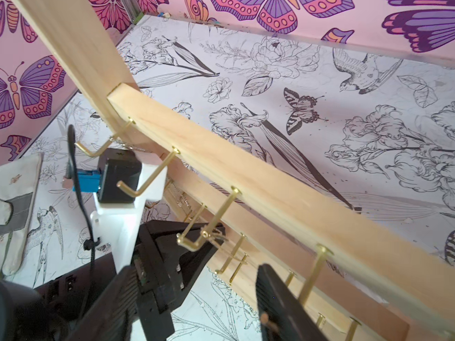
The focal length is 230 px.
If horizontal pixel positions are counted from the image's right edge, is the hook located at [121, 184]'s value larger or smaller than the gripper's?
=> larger
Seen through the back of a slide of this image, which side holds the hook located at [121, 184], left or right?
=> right
